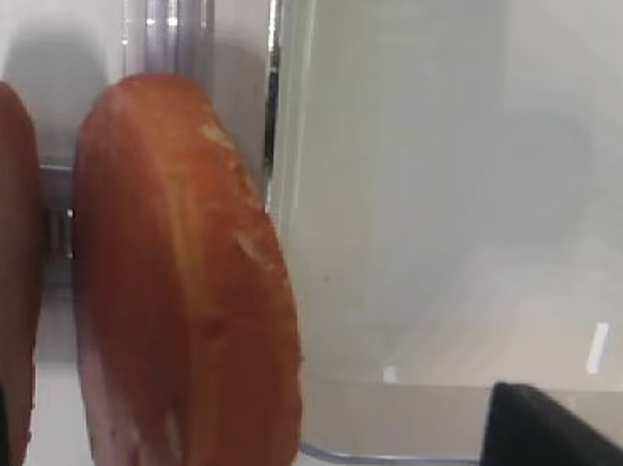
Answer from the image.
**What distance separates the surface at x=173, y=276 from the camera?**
Approx. 5.1 inches.

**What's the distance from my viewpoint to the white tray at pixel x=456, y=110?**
Approx. 8.5 inches.

